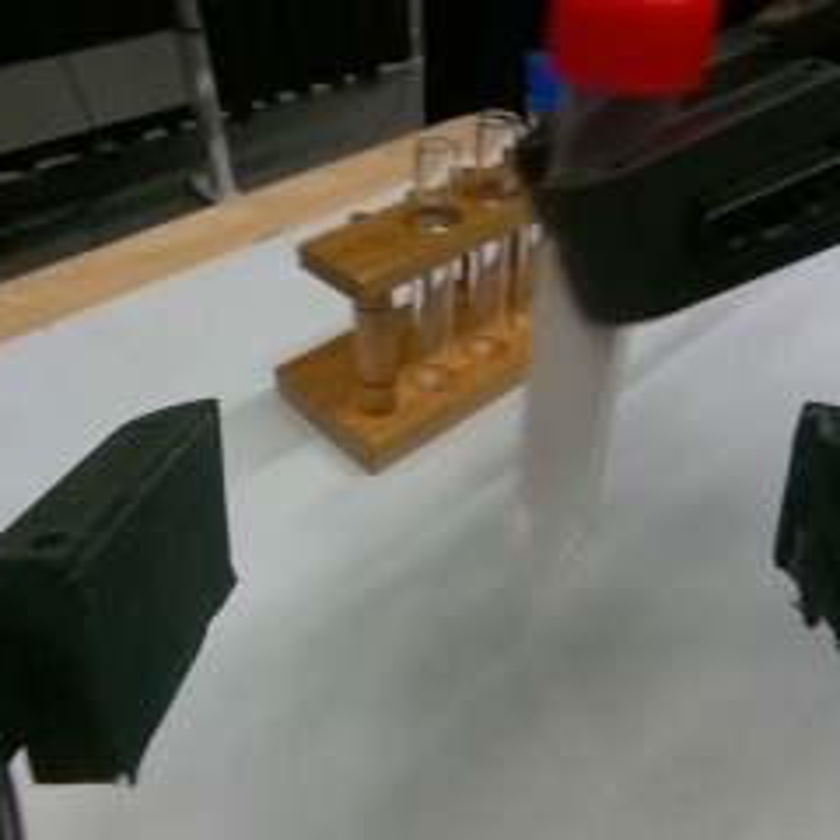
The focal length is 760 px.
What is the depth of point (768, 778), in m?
0.205
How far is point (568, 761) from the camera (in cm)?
21.0
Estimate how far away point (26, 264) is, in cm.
166.1
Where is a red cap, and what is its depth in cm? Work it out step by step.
Position in the image: (628, 43)
Edge pixels: (547, 47), (708, 47)
Size in pixels = 708 - 547 = 161 px
True size: about 2.0 cm
Depth = focal length * true size / size in pixels = 760 * 2.0 / 161 = 9.4 cm
